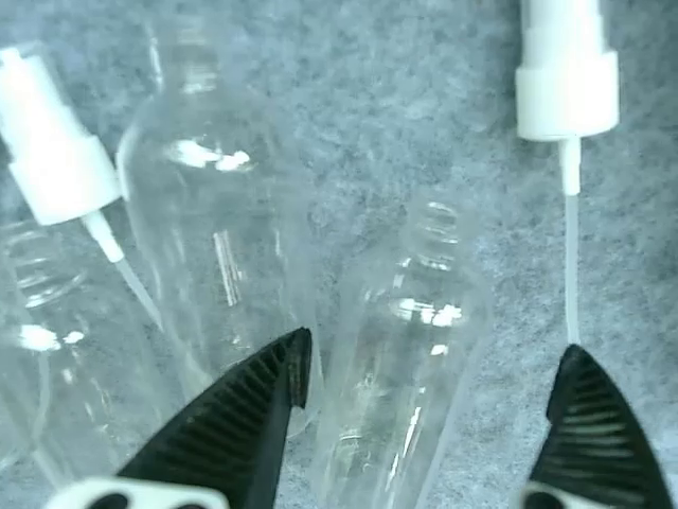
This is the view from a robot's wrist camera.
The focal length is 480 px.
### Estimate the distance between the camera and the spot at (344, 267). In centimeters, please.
Around 14.9 cm.

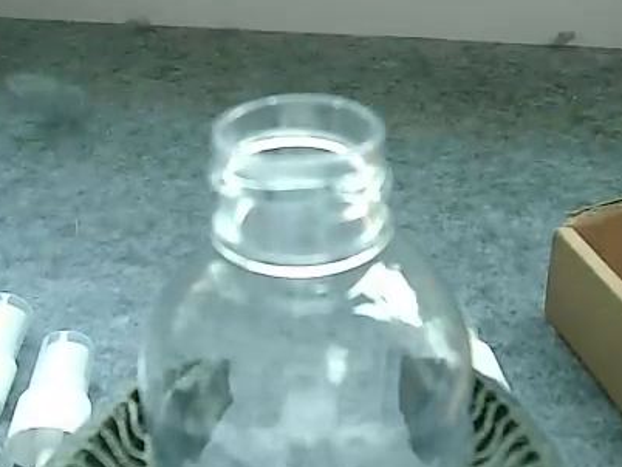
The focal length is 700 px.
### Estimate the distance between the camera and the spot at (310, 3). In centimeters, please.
Around 43.6 cm.

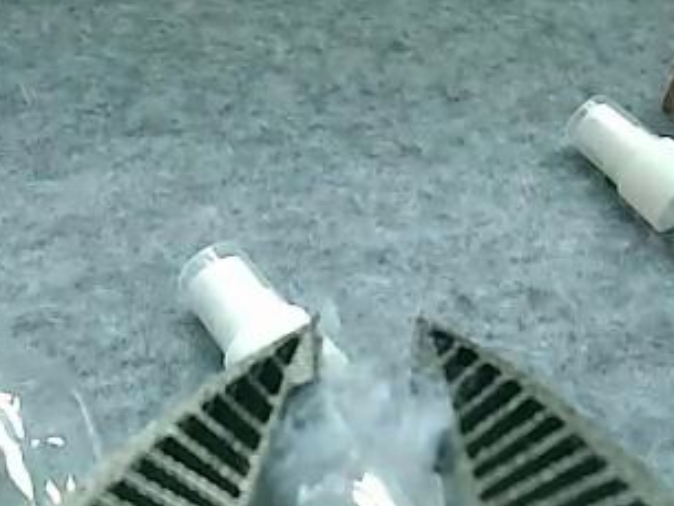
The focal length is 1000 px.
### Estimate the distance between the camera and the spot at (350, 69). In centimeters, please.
Around 30.6 cm.

